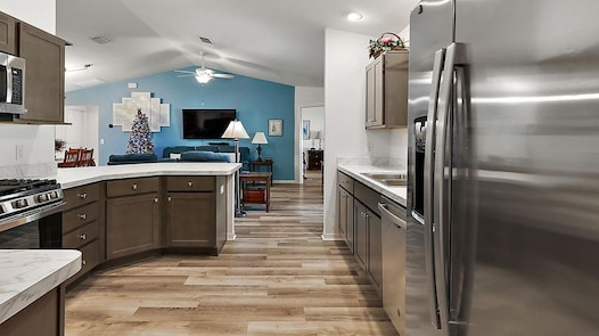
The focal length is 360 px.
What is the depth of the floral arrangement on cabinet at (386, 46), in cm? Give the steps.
Edge pixels: (368, 54), (404, 42)
Physical span ≈ 37.7 cm
Span in the image = √((404 − 368)² + (54 − 42)²) = 38 px
Depth = focal length × physical span / span in the image = 360 × 37.7 / 38 = 357.2 cm
